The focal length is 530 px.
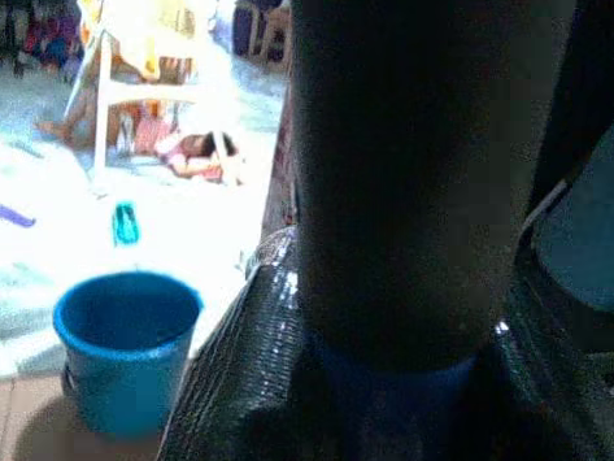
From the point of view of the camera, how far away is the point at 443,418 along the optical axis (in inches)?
2.56

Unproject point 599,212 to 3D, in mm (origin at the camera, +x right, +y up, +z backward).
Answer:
(560, 35, -990)

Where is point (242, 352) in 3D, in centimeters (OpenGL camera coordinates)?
(-0.7, -1.4, -6.1)

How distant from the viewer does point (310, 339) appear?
0.203 ft

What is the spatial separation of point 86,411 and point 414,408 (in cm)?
106.9

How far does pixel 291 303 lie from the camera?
6.7 cm

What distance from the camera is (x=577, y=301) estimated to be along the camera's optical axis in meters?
1.001

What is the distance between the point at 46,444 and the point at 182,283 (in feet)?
1.237

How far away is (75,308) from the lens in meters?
1.024

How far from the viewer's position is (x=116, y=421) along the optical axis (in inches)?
39.16

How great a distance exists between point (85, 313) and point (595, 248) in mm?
997

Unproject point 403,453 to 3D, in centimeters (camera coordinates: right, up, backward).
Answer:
(1.2, -2.9, -6.8)

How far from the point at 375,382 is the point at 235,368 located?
1.6 cm

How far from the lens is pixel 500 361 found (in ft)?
0.200

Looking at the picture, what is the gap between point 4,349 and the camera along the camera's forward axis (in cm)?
116.5

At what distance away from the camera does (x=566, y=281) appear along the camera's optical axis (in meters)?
1.035

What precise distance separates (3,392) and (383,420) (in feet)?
3.985
